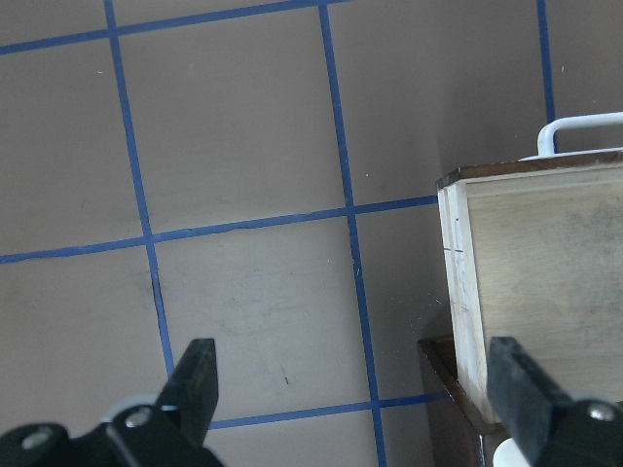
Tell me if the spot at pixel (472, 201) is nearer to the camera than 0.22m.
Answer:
No
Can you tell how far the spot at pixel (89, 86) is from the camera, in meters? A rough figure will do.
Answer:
0.52m
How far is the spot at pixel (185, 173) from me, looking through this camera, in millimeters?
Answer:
524mm
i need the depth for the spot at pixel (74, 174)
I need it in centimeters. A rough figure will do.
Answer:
53cm
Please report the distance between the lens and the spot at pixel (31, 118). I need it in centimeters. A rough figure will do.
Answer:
52cm
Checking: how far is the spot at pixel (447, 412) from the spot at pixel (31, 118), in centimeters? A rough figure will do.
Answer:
55cm
